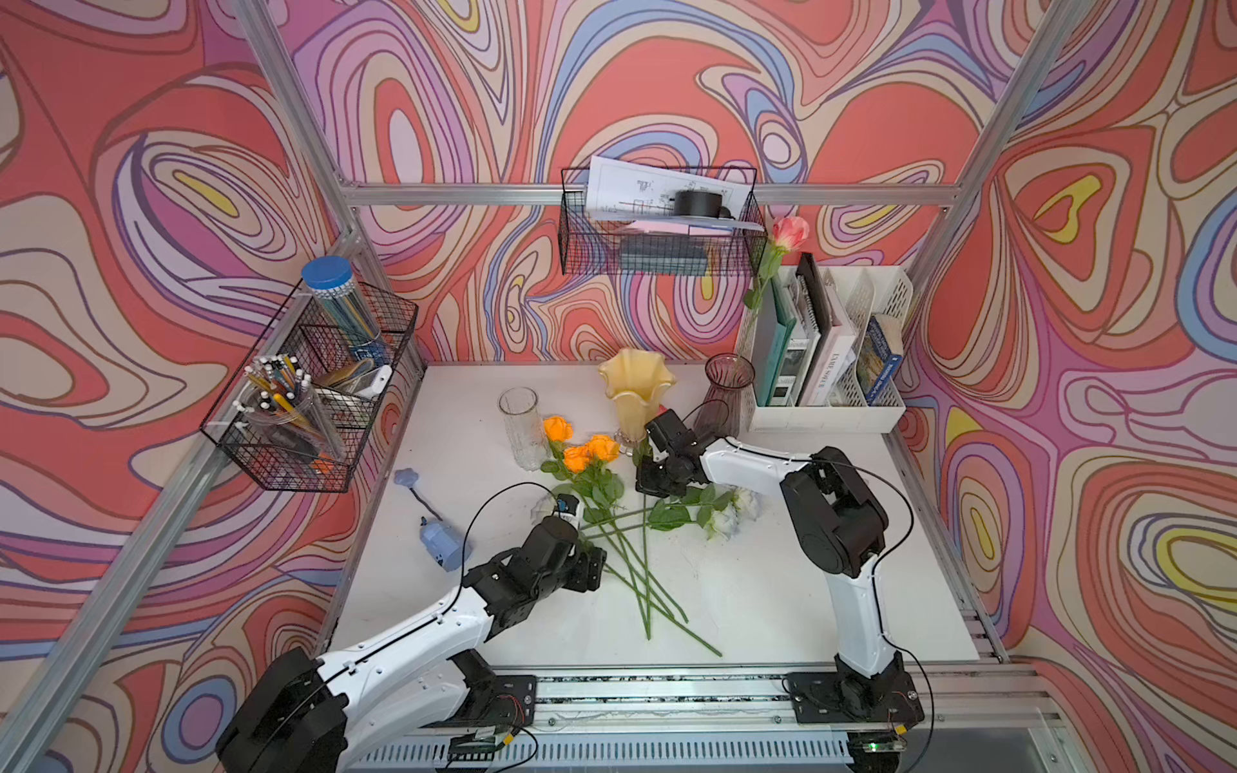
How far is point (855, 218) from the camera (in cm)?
97.3
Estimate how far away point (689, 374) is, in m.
0.91
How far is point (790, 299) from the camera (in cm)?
99.8
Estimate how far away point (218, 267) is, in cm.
64.7
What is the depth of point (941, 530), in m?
0.99
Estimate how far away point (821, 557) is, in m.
0.57
